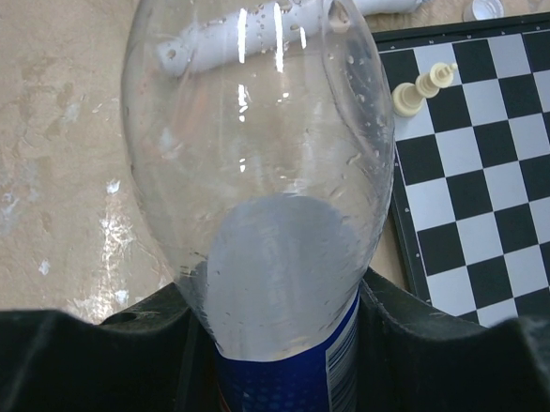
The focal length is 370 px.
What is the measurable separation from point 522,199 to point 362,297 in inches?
10.88

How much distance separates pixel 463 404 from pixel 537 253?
0.317 m

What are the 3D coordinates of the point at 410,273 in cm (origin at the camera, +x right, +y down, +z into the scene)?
(10.3, 5.1, 27.5)

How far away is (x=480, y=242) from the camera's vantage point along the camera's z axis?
0.285 m

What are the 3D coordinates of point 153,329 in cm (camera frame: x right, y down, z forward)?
(-2.1, 2.1, 6.3)

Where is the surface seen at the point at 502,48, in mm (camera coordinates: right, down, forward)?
(193, -134, 302)

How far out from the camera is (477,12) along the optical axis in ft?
1.013

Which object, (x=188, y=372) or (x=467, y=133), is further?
(x=467, y=133)

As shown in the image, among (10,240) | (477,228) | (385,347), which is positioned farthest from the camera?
(477,228)

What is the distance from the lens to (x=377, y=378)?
0.069 m

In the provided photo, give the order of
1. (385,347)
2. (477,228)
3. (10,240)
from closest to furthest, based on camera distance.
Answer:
(385,347) < (10,240) < (477,228)

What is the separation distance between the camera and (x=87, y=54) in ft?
0.882

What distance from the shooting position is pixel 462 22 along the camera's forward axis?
0.297 metres

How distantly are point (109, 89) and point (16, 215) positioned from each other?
107 mm

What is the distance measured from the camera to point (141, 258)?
26.5 cm

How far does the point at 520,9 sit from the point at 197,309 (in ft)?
1.339

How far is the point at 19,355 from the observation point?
3.3 centimetres

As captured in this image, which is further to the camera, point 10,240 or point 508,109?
point 508,109

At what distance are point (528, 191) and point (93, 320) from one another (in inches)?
13.77

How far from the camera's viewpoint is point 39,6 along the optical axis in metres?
0.266

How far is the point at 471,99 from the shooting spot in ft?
0.961

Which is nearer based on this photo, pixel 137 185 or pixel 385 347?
pixel 385 347

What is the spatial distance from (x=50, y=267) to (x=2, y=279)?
0.030 m
